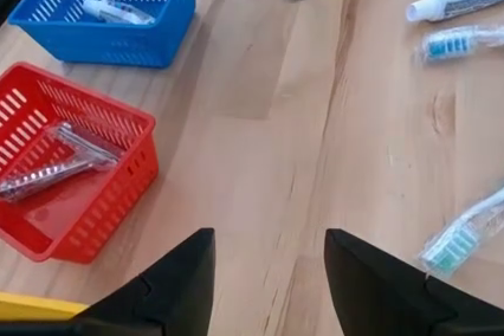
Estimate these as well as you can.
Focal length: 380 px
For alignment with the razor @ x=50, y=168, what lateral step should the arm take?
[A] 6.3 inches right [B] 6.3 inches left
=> B
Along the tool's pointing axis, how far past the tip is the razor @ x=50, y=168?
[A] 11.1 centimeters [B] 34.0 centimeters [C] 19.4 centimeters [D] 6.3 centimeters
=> C
